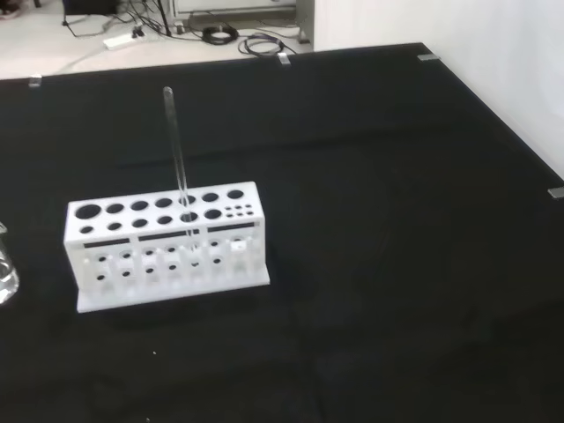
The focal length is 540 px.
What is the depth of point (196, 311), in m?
0.647
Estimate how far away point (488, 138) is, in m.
0.943
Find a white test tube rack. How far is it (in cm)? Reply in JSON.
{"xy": [166, 242], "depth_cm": 64.4}
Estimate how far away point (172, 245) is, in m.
0.651
